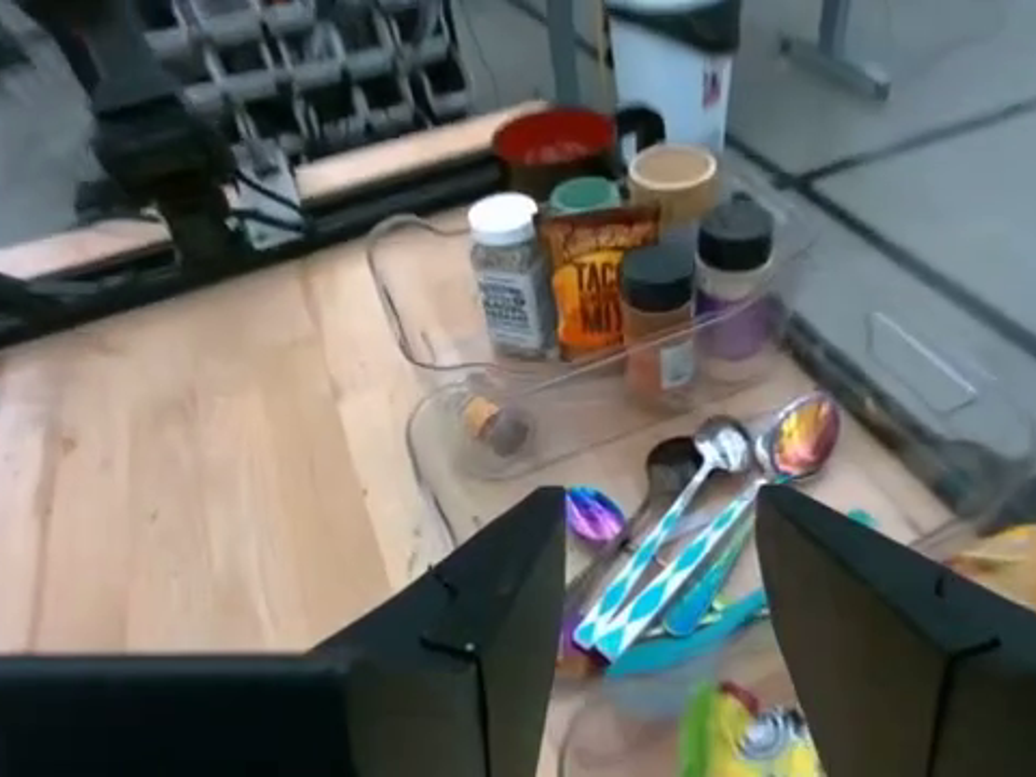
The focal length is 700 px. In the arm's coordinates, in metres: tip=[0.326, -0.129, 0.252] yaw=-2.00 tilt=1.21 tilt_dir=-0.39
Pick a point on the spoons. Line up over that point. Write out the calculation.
Spoons: at (700, 549)
Spot straight below the gripper: below the picture
Error right in the picture ~ 0.023 m
Error up in the picture ~ 0.157 m
Picture right, in the arm's axes = (cos(yaw), sin(yaw)) = (cos(-2.00), sin(-2.00)) = (-0.416, -0.909)
Picture up, in the arm's axes = (-sin(yaw), cos(yaw)) = (0.909, -0.416)
Move = error right * picture right + error up * picture up = 0.023 * (-0.416, -0.909) + 0.157 * (0.909, -0.416) = (0.133, -0.086) m
New position = tip + move = (0.326, -0.129) + (0.133, -0.086) = (0.459, -0.215) m
Distance to move = sqrt(0.133**2 + (-0.086)**2) = 0.158 m
Lined up already (within 0.02 m)? 0.158 >= 0.02, so no
